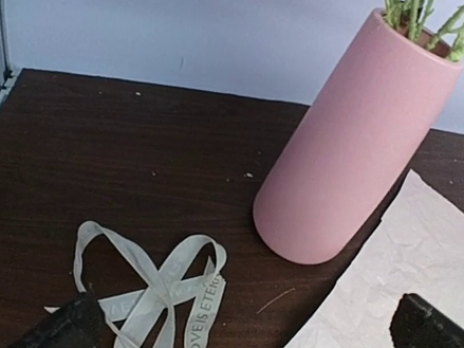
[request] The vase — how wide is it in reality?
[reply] 10 cm
